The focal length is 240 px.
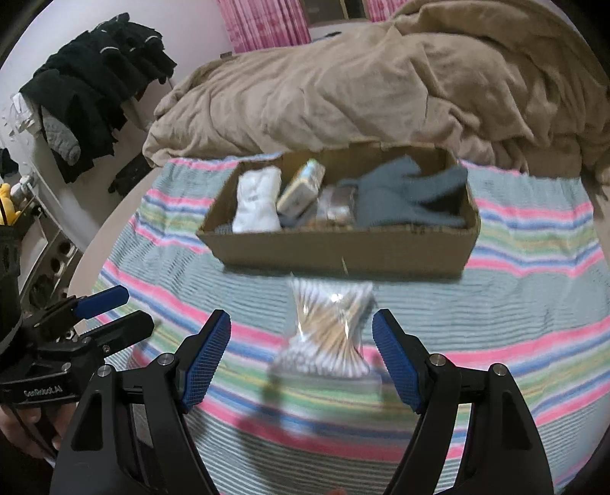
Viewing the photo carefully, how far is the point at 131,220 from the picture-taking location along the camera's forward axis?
1.155ft

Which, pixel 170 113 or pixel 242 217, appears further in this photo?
pixel 170 113

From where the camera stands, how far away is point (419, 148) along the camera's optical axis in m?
0.208

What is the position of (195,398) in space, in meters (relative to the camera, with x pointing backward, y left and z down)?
(-0.067, 0.039, 0.054)

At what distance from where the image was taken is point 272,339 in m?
0.190

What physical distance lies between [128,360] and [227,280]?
0.540 ft

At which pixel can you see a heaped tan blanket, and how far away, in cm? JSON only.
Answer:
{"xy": [343, 88], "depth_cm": 29.0}

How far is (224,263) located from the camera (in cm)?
25.9

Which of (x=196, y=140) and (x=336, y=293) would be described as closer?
(x=336, y=293)

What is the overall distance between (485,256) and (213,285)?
0.966ft

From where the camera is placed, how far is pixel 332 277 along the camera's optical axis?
21.5cm

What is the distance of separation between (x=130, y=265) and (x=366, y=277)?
13.72 inches

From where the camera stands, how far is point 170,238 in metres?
0.351

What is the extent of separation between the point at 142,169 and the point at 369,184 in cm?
151.1

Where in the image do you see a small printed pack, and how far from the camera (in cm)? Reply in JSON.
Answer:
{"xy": [303, 189], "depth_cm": 21.8}

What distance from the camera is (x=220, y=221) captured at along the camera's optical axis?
252mm

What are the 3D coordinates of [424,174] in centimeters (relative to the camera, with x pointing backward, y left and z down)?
(-22.7, -13.7, -8.3)

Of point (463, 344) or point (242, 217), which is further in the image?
point (242, 217)

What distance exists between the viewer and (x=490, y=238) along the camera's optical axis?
194 mm

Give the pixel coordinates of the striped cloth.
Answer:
(515, 312)
